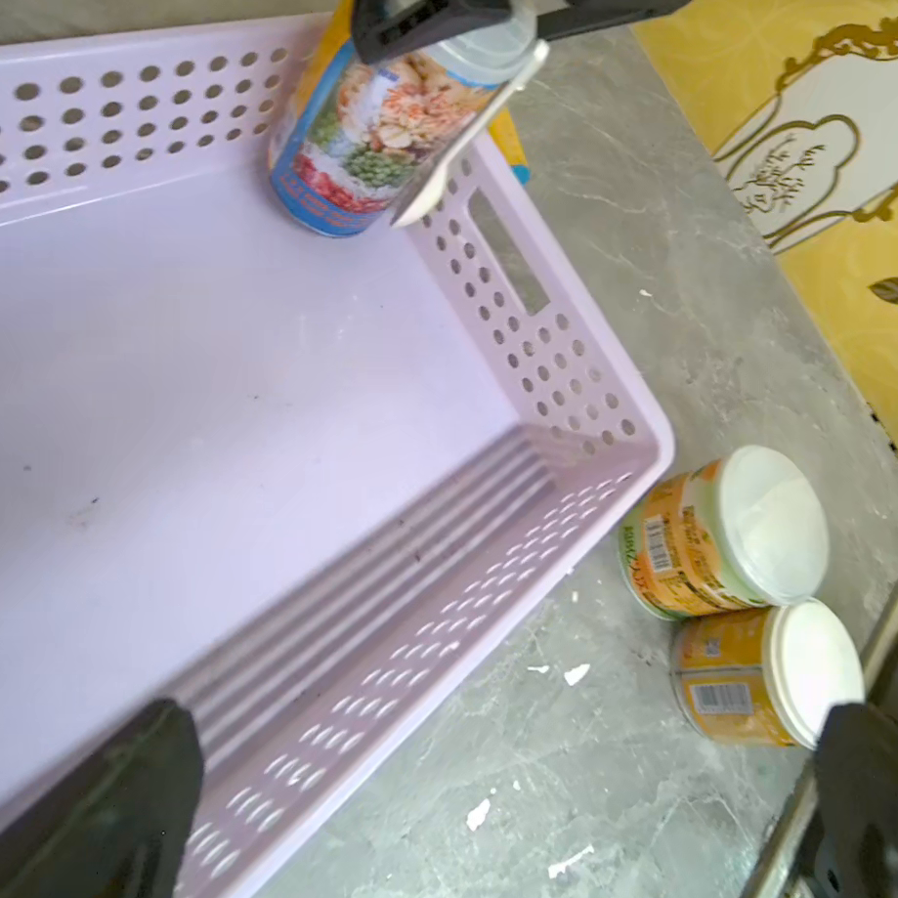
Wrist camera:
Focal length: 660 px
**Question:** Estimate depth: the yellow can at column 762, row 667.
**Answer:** About 32.2 centimetres

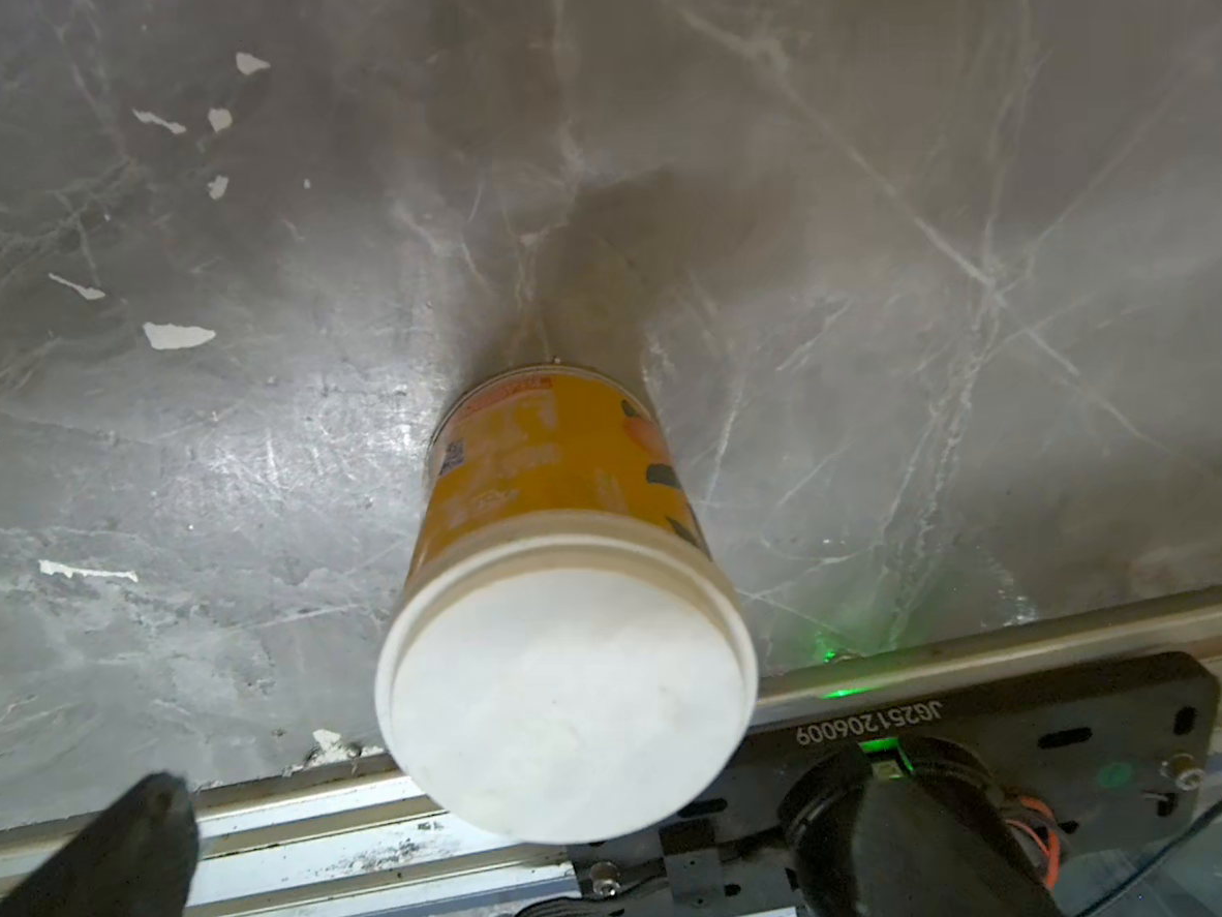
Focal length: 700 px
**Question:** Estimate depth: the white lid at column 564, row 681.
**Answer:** About 11.9 centimetres

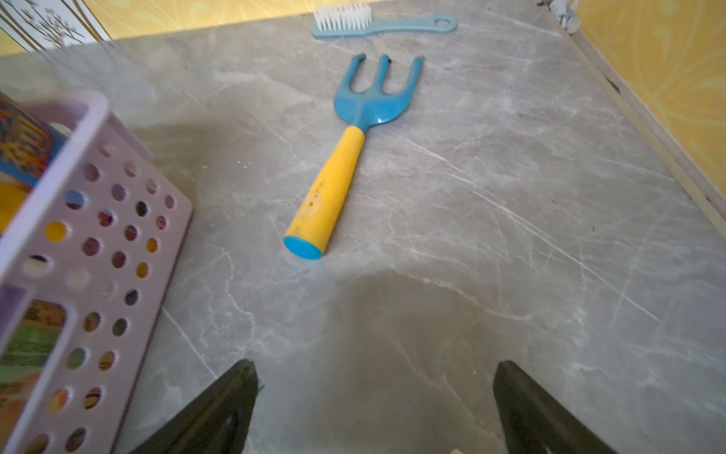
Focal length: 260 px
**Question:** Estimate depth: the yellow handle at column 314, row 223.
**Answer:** About 15.9 centimetres

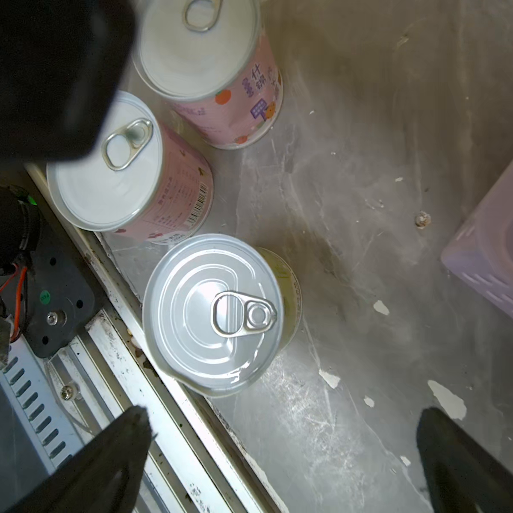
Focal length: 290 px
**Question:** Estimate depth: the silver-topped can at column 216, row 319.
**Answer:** About 14.3 centimetres

